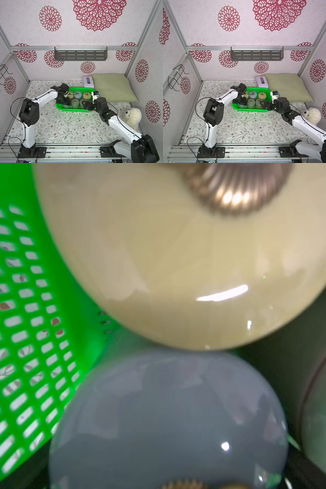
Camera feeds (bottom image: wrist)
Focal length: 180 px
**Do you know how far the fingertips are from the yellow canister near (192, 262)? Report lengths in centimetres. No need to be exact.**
My estimate: 8 centimetres.

